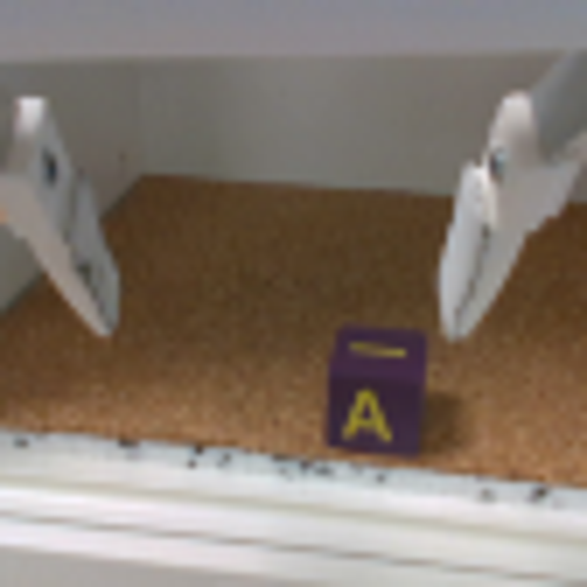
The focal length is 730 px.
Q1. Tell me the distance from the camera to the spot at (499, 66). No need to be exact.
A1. about 45 cm

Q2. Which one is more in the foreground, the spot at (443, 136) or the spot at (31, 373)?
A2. the spot at (31, 373)

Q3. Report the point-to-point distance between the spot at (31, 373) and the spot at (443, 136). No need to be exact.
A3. about 30 cm

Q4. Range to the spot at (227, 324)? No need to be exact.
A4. about 33 cm

